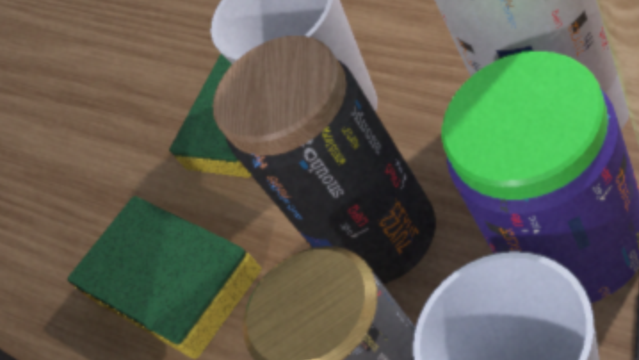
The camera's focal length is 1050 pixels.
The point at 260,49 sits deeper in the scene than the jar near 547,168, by 81 millimeters.
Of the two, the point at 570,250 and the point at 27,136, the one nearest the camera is the point at 570,250.
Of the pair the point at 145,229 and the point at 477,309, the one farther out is the point at 145,229.
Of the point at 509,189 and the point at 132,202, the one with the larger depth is the point at 132,202.
